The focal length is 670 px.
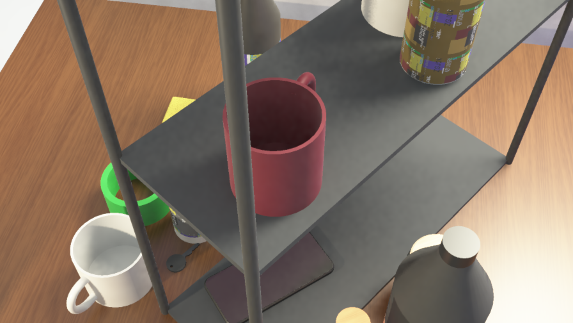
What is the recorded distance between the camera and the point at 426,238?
792 millimetres

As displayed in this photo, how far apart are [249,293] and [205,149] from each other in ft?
0.463

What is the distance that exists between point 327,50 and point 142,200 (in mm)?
349

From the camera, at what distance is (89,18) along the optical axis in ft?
3.900

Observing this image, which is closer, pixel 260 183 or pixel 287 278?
pixel 260 183

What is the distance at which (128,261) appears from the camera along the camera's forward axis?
2.883 ft

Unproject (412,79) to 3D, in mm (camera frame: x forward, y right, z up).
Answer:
(656, 123, 80)

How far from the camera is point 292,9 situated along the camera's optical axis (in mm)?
1270

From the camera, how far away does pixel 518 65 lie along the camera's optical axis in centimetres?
111.2

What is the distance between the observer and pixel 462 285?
55.3cm

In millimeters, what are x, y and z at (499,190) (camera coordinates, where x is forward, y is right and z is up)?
(954, 302, -40)

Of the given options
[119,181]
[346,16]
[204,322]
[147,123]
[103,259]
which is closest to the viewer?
[119,181]

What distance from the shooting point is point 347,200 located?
36.78 inches

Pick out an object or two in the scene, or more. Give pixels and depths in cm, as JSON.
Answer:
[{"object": "key", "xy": [180, 259], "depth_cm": 88.1}, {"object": "phone", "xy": [274, 281], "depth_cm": 84.7}, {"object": "mug", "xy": [282, 128], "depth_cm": 58.6}]

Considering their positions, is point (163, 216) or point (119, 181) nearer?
point (119, 181)

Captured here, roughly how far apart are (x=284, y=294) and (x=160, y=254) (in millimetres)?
178

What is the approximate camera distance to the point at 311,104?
541 millimetres

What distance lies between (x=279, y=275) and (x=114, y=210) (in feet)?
0.785
